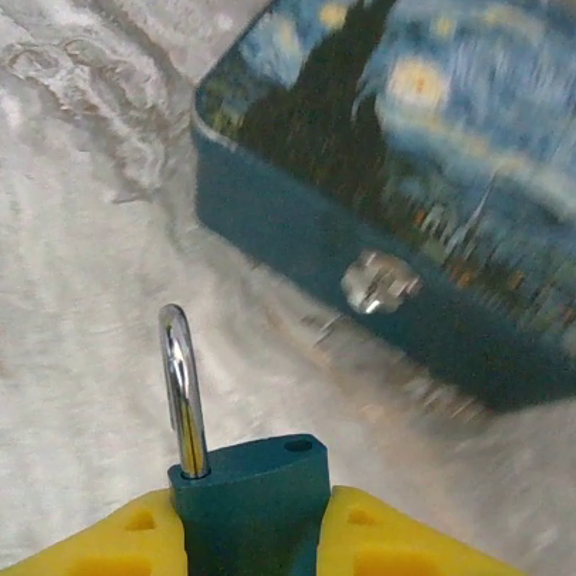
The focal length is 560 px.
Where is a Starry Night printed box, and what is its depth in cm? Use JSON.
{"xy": [460, 126], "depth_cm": 18.9}
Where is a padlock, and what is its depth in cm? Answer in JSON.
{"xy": [248, 500], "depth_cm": 7.9}
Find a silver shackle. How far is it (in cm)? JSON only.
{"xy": [179, 363], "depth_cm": 8.1}
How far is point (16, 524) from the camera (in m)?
0.207
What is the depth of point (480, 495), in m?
0.227
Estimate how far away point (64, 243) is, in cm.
24.1
